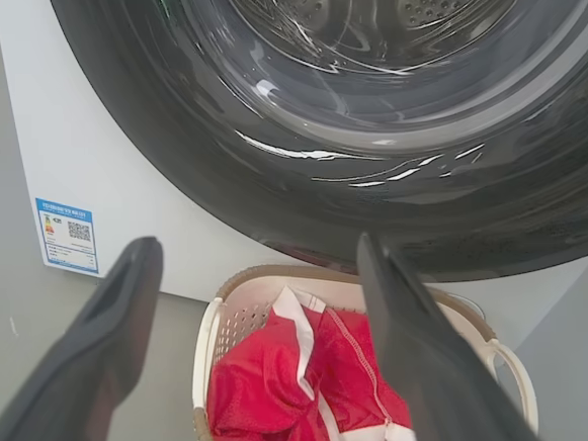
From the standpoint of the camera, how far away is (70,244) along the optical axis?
0.611m

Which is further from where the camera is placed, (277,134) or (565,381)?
(565,381)

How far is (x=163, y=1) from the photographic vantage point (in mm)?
386

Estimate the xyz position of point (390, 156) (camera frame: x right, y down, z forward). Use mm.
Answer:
(83, -55, 428)

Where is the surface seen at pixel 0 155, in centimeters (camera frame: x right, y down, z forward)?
(-50.9, -11.2, 81.9)

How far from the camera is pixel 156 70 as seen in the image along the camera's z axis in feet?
1.323

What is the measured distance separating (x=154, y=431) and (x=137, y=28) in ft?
1.394

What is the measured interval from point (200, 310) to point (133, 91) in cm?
34.6

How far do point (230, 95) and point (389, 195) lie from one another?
0.165m

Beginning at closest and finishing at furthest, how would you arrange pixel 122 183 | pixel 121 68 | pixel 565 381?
pixel 121 68 → pixel 122 183 → pixel 565 381

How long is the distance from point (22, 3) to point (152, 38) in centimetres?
13.3

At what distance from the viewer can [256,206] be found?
0.455m

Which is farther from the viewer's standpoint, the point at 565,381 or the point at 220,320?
the point at 565,381

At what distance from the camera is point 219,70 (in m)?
0.414

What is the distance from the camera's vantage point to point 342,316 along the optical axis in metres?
0.571

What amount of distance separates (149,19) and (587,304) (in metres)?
0.819

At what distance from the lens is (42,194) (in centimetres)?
55.9

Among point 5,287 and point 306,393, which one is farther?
point 5,287

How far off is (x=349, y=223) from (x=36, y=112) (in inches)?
13.21

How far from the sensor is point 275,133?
1.418 feet

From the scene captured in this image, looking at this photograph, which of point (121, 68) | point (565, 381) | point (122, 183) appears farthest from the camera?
point (565, 381)

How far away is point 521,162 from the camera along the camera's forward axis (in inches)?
15.93

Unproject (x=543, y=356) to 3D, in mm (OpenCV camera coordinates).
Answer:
(366, 200, 744)
